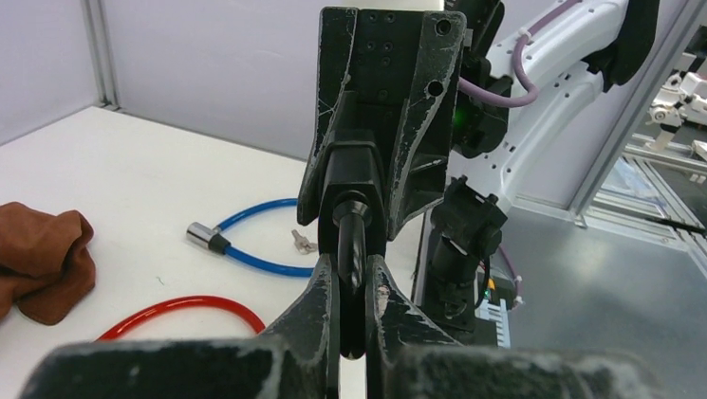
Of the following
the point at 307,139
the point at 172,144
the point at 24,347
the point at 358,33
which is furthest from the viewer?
the point at 307,139

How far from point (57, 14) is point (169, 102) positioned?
0.236 metres

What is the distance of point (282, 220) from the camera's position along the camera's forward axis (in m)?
0.642

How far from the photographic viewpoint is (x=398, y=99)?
23.3 centimetres

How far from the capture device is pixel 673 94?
1106 millimetres

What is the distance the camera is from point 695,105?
107.1 centimetres

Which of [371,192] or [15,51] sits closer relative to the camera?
[371,192]

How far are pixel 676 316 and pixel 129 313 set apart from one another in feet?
2.495

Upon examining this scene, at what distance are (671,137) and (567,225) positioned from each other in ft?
2.303

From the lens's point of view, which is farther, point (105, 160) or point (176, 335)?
point (105, 160)

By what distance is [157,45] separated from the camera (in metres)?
0.839

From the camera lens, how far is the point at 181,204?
24.98 inches

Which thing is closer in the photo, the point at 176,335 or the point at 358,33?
the point at 358,33

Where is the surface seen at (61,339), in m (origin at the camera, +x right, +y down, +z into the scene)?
(-0.302, 0.145, 0.421)

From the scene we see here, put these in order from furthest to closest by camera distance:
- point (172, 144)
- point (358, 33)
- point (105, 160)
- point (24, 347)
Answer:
1. point (172, 144)
2. point (105, 160)
3. point (24, 347)
4. point (358, 33)

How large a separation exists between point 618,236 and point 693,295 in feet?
0.505

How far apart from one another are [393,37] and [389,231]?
0.377 feet

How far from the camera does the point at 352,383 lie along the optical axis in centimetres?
10.6

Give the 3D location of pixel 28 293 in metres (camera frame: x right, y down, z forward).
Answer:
(-0.357, 0.103, 0.451)

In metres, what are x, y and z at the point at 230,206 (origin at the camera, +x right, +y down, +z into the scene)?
(-0.194, 0.011, 0.648)

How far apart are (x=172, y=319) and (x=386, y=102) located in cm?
37.2

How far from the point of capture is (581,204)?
0.794m

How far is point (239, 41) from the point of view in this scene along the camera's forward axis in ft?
2.618
